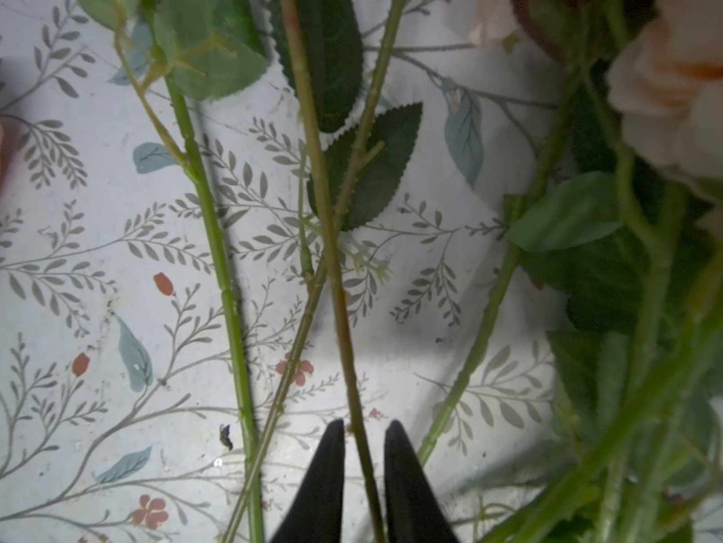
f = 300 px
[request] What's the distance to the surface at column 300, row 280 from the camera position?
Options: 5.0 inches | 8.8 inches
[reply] 5.0 inches
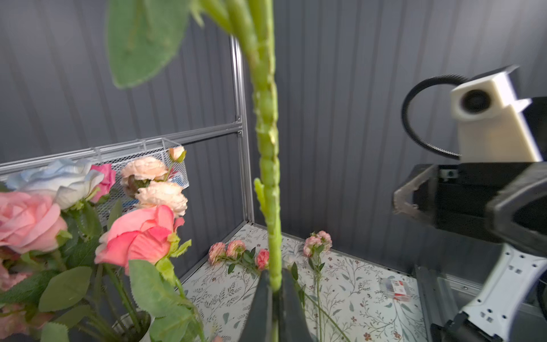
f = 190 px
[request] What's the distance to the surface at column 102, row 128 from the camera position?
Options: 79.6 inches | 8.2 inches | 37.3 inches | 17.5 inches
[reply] 17.5 inches
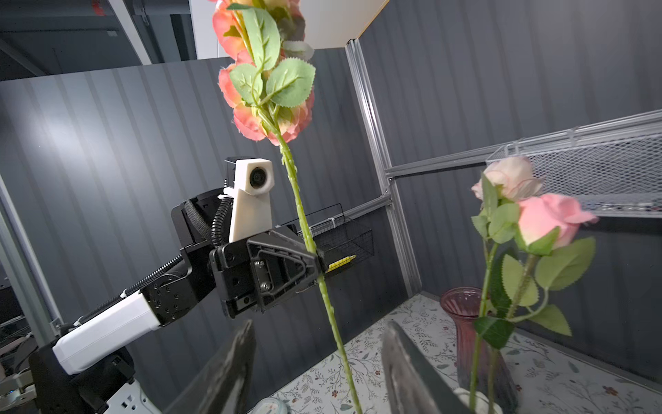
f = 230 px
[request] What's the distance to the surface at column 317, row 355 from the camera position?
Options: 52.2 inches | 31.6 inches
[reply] 31.6 inches
